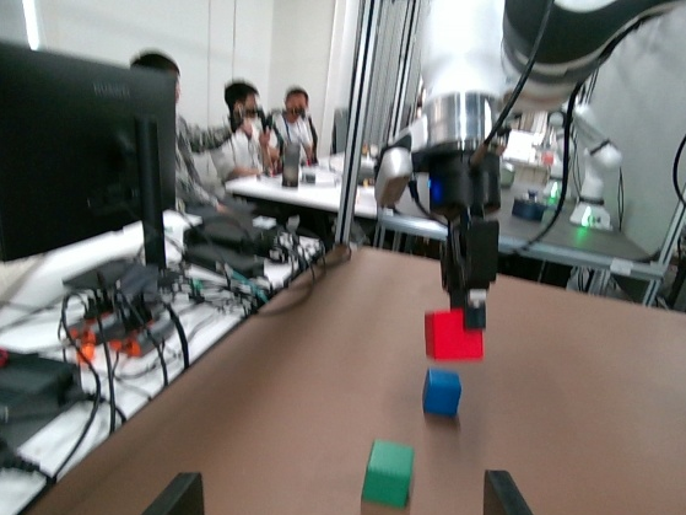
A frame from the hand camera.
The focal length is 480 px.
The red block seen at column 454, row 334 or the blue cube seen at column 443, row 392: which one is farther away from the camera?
blue cube

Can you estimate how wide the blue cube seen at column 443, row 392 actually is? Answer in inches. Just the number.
2.2

